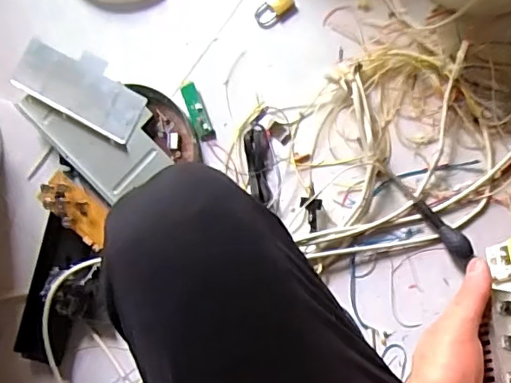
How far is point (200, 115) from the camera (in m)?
0.784
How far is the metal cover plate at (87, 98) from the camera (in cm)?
78.4
